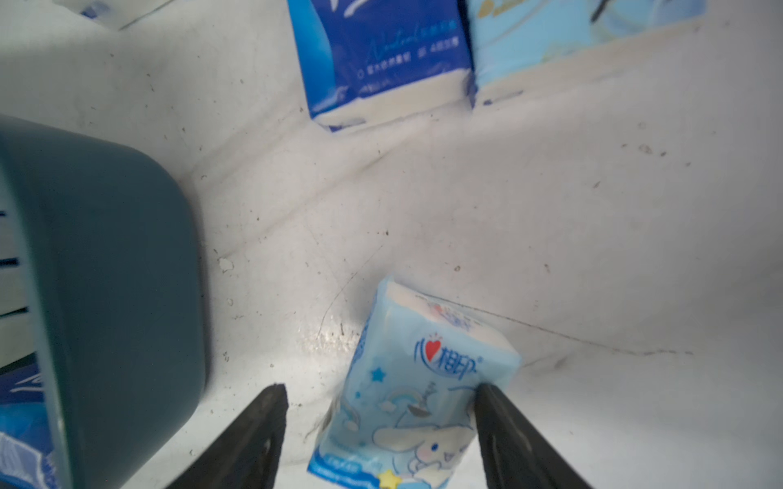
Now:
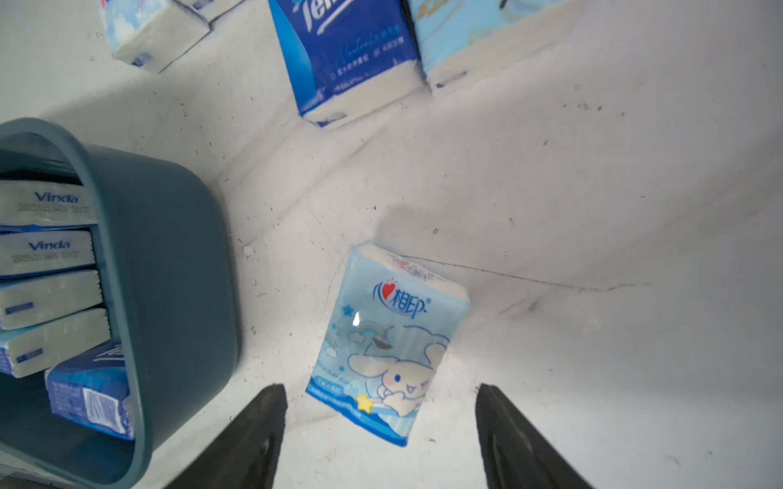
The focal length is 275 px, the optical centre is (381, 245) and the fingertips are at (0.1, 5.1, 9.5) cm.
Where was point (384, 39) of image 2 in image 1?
[434, 37]
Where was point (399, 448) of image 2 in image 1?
out of view
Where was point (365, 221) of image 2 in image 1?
[373, 247]
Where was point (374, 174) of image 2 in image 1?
[390, 194]
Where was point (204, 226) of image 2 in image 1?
[171, 233]
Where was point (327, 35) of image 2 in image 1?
[358, 19]
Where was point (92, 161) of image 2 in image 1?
[6, 143]
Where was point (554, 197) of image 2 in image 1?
[598, 247]
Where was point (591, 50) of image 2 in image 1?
[664, 85]
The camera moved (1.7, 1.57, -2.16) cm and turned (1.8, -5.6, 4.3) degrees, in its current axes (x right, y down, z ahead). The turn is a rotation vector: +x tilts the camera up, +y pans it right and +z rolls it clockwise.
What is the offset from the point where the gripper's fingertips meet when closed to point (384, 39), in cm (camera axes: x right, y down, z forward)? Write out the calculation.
Same point in image 1: (434, 37)
Lens distortion: small
Without the rotation = (434, 37) rotated by (-1.8, 5.6, -4.3) degrees = (445, 42)
Shift in x = 445 - 384 = 61 px
Pixels from centre = 445 - 381 = 64 px
Depth = (focal length × move right - pixels from centre × move ahead) / shift = (275 × 1.7 - 64 × (-2.16)) / 61 = (467.5 - (-138.24)) / 61 = 605.74 / 61 = 9.9 cm
Right of the camera ≈ 0.1 cm
Down from the camera ≈ -7.0 cm
From the fingertips = (right, down, depth) - fingertips = (0.1, -7.0, 9.9) - (0.1, 5.1, 9.5) = (0.0, -12.1, 0.4) cm
Between the fingers? no
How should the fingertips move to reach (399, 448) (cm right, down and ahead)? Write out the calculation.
Same point in image 1: out of view, so can't triangulate
Depth ≈ 15.2 cm
Right of the camera ≈ 1.0 cm
Down from the camera ≈ 10.5 cm
From the fingertips = (right, down, depth) - fingertips = (1.0, 10.5, 15.2) - (0.1, 5.1, 9.5) = (0.9, 5.4, 5.7) cm
Between the fingers? no
